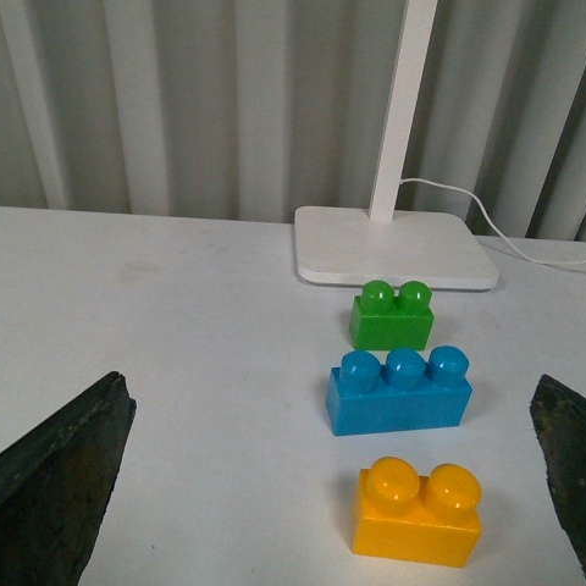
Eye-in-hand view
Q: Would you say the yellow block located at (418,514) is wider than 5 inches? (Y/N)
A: N.
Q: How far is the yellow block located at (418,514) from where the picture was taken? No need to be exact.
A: 10 inches.
